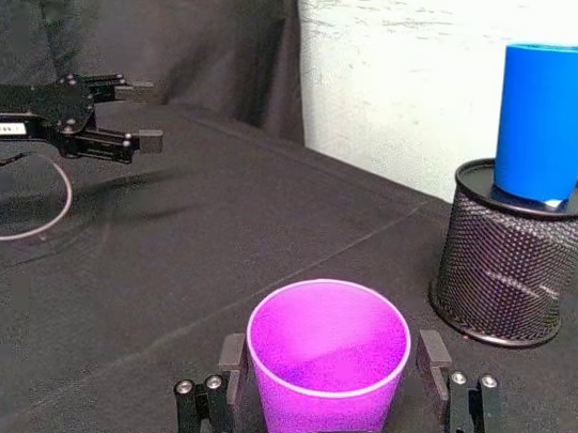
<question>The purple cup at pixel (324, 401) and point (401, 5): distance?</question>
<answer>29.7 inches</answer>
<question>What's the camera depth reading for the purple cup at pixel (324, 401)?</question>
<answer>5.1 inches</answer>
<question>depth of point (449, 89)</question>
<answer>27.4 inches</answer>
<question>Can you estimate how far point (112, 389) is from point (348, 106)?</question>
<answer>30.5 inches</answer>
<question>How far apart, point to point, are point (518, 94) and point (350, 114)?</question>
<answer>27.4 inches</answer>
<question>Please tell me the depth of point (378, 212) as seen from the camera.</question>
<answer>17.0 inches</answer>
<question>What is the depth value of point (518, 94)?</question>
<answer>8.7 inches</answer>
